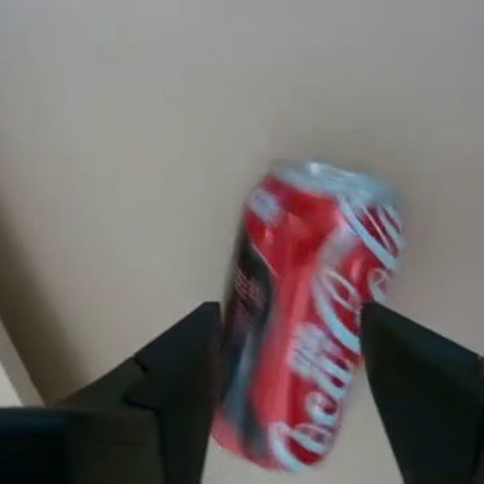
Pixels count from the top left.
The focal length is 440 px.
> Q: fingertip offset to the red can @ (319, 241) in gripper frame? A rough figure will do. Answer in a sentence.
It needs 12 mm to the right, 8 mm up and 37 mm forward.
